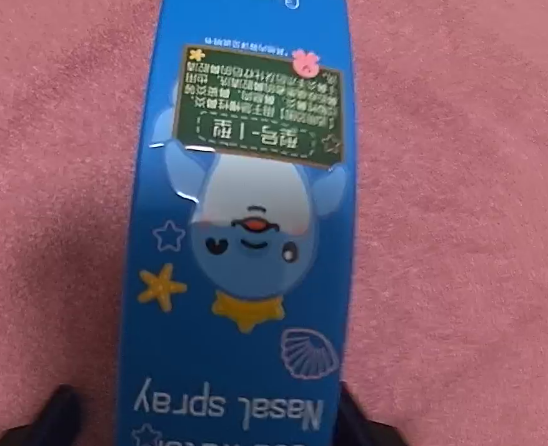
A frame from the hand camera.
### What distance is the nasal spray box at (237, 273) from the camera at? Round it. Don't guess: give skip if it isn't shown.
The nasal spray box at (237, 273) sits about 3 in away.

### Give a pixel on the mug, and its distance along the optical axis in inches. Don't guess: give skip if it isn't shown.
skip

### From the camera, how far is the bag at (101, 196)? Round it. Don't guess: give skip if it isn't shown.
skip

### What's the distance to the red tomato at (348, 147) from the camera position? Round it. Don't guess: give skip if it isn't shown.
skip

